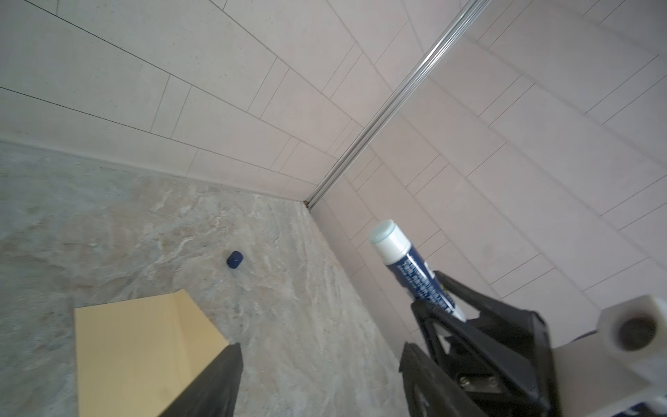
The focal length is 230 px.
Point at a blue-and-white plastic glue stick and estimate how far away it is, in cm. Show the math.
Location: (401, 258)
Edge pixels: (403, 286), (428, 267)
Apparent span = sqrt((428 - 403)**2 + (286 - 267)**2) = 31 px
True span ~ 2.3 cm
Depth = focal length * true span / apparent span = 230 * 2.3 / 31 = 17.1 cm
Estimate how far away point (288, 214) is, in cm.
76.2
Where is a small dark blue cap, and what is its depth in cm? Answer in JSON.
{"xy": [235, 258], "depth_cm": 47.5}
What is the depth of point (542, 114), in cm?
55.3
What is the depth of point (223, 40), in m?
0.429
